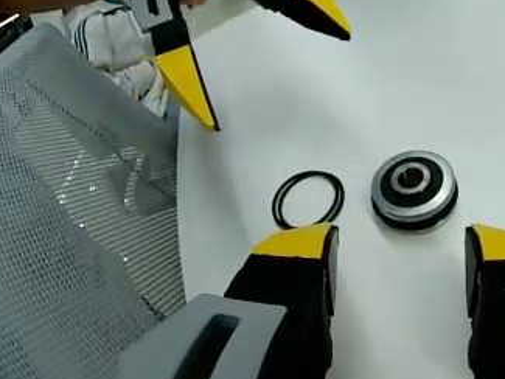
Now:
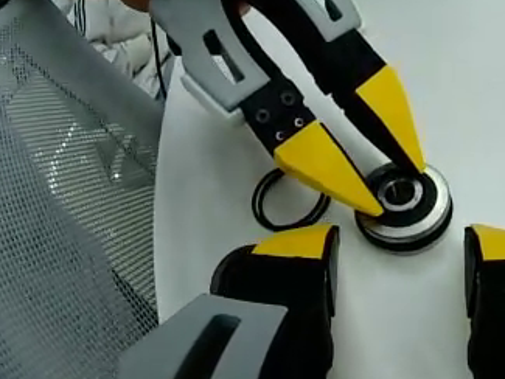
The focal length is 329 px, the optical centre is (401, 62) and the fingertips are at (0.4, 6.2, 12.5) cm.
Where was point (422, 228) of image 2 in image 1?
[431, 208]
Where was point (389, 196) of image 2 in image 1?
[400, 180]
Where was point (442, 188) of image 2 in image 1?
[447, 173]
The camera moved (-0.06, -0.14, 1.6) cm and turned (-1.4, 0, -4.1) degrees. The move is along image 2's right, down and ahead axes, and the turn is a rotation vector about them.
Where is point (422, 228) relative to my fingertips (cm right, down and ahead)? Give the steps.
Same point in image 1: (431, 208)
Lens distortion: too large to triangulate
Depth by eye ≈ 12.1 cm
Right of the camera ≈ 0.9 cm
Down from the camera ≈ 6.7 cm
Offset = (right, down, depth) − fingertips = (0.9, 6.7, 12.1) − (0.4, 6.2, 12.5) = (0.5, 0.5, -0.4) cm
Would closing now pinch that exact spot? yes
